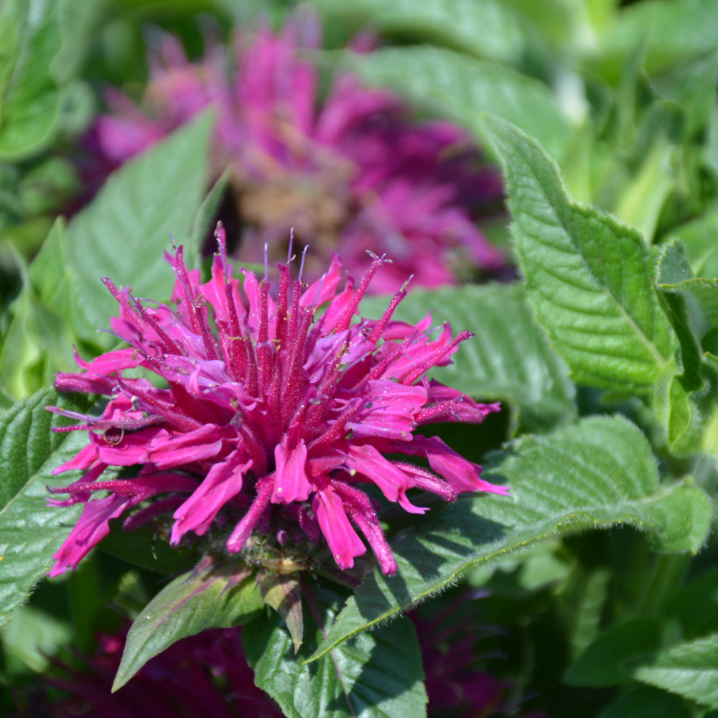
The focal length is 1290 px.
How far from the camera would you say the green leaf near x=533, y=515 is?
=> About 152 mm.
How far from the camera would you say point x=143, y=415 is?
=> About 151 mm.
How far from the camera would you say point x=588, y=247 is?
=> About 161 mm.
